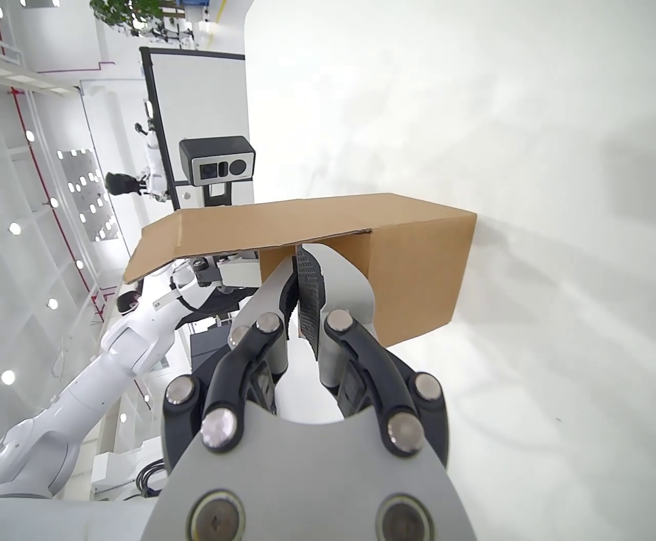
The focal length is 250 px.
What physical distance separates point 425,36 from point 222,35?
4297 mm

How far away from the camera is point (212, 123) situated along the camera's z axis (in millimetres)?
763

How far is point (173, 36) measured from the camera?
4.465 meters

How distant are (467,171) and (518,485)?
0.666 feet

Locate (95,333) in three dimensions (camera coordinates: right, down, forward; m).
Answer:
(-4.789, 1.564, 5.263)

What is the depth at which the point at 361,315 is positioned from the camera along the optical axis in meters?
0.088

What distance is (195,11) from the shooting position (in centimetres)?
364.3

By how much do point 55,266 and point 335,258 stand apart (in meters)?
6.638

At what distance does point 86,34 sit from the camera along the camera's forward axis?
3.965 m

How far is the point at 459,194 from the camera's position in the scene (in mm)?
151

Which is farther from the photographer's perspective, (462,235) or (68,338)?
(68,338)

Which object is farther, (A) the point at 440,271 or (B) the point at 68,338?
(B) the point at 68,338

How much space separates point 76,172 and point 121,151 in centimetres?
91.5

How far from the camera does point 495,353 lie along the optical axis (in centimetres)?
14.6

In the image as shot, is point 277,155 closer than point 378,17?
No

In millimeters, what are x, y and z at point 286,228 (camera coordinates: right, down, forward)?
(-12, -15, 108)

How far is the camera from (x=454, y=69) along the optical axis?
137mm

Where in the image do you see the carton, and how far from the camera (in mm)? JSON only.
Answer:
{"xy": [415, 266], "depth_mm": 126}
